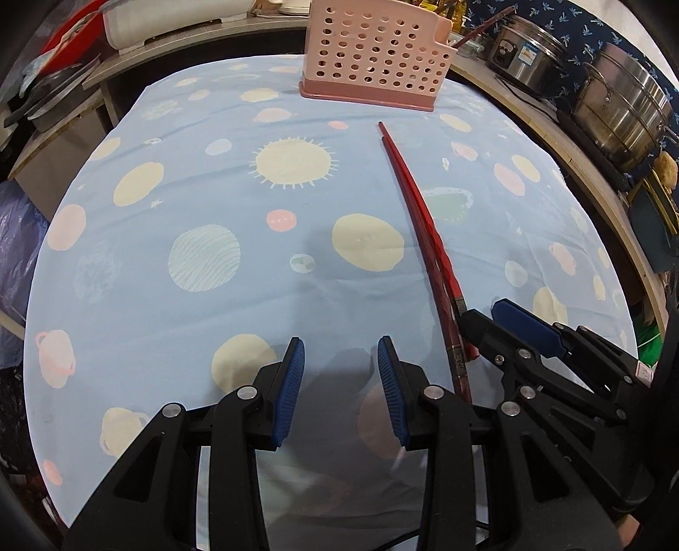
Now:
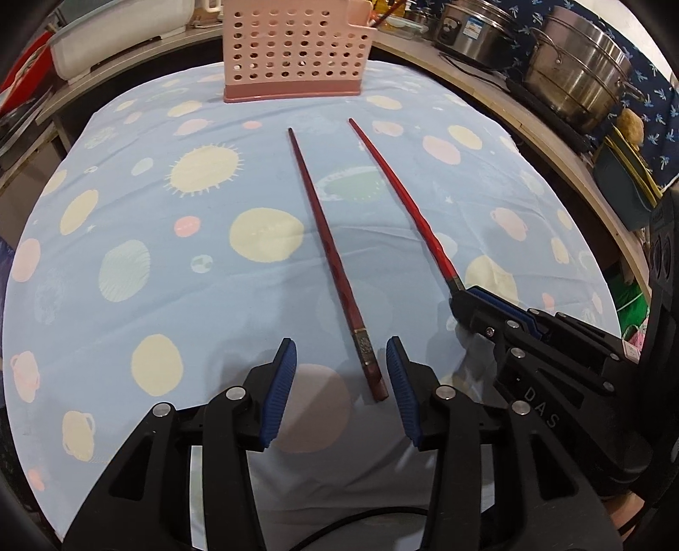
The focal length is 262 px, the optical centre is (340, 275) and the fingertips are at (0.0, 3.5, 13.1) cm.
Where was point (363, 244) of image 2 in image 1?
[456, 264]
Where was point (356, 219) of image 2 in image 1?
[448, 239]
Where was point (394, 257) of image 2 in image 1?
[480, 280]
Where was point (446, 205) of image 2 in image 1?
[517, 235]
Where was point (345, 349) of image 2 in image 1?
[440, 362]
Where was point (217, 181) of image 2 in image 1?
[311, 178]
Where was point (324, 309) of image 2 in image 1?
[426, 324]
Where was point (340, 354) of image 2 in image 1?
[434, 367]
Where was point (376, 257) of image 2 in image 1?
[467, 278]
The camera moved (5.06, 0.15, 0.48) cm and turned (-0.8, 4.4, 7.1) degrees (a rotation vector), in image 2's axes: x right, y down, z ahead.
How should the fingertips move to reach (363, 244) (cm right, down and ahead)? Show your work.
Match in image 1: (456, 264)
Lens distortion: too large to triangulate
Depth ≈ 17.0 cm
Right of the camera = (x - centre x) · depth / focal length = (363 - 340) · 17.0 / 262 = 1.5 cm
Down from the camera = (y - centre y) · depth / focal length = (244 - 275) · 17.0 / 262 = -2.0 cm
From the fingertips = (right, down, depth) - fingertips = (1.5, -2.0, 17.0) - (0.0, 3.5, 13.1) = (1.5, -5.5, 3.9) cm
Between the fingers? no
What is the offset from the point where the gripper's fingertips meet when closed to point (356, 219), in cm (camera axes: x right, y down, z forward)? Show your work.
Match in image 1: (448, 239)
Lens distortion: too large to triangulate
Depth ≈ 18.0 cm
Right of the camera = (x - centre x) · depth / focal length = (356 - 340) · 18.0 / 262 = 1.1 cm
Down from the camera = (y - centre y) · depth / focal length = (219 - 275) · 18.0 / 262 = -3.8 cm
From the fingertips = (right, down, depth) - fingertips = (1.1, -3.8, 18.0) - (0.0, 3.5, 13.1) = (1.1, -7.3, 4.9) cm
Between the fingers? no
